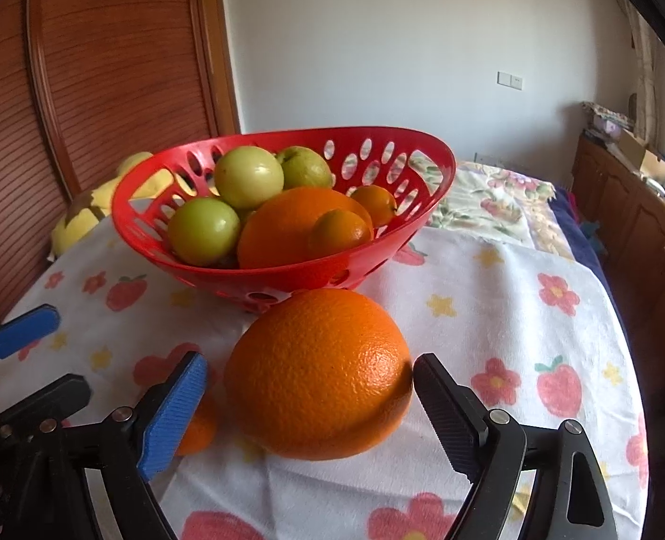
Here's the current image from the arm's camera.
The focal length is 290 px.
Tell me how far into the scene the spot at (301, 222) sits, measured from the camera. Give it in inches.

6.7 inches

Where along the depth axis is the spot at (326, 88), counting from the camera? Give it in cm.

173.9 centimeters

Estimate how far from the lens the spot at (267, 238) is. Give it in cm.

17.5 centimeters

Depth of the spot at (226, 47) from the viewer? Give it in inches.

62.3 inches

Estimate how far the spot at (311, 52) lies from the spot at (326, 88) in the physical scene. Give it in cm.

29.4 centimeters

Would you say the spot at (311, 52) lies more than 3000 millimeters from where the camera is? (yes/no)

no

